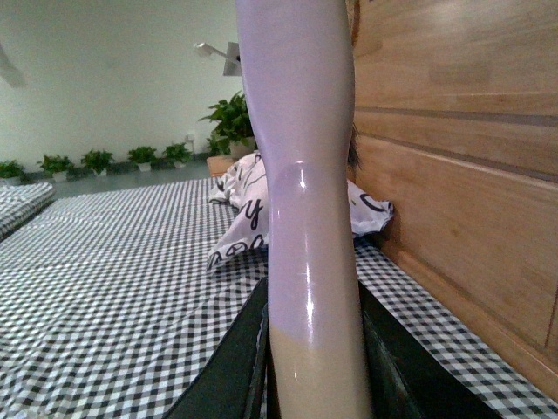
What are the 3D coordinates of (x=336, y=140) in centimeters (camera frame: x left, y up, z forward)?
(-1.7, 2.2, 10.4)

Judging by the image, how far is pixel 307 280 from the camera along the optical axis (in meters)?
0.08

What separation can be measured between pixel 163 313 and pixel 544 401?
569 millimetres

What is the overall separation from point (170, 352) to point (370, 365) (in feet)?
1.69

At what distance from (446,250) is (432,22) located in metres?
0.36

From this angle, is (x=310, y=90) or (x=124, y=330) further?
(x=124, y=330)

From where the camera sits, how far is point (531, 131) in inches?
15.71

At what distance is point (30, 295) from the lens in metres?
0.74

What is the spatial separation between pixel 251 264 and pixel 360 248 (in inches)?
10.07

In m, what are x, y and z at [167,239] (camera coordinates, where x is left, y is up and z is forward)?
(0.307, -0.072, 0.960)

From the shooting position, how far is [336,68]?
110mm

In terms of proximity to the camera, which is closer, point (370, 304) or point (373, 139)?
point (370, 304)

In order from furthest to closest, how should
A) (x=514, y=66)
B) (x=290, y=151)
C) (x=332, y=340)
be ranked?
1. (x=514, y=66)
2. (x=290, y=151)
3. (x=332, y=340)

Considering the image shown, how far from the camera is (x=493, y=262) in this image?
47.5cm

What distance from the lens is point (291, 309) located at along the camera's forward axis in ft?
0.27

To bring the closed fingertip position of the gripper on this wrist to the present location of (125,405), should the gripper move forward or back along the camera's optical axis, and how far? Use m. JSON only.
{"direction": "forward", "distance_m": 0.342}

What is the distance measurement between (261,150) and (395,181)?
2.132ft

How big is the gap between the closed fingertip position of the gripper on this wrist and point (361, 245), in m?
0.75

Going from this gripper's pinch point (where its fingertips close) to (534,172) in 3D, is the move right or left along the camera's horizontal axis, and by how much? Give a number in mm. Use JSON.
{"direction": "right", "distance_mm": 290}

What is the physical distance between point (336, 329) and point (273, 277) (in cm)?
2.1

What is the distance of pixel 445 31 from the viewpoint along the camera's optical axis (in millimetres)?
514

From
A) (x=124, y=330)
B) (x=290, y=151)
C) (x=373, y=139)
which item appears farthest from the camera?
(x=373, y=139)

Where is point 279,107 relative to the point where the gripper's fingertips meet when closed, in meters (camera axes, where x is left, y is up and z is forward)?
(0.008, 0.055, 0.007)

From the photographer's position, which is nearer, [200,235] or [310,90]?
[310,90]

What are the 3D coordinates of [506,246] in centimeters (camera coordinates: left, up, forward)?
(-29.9, -4.3, 45.3)

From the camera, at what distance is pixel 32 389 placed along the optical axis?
0.48 metres

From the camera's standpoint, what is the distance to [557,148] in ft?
1.22
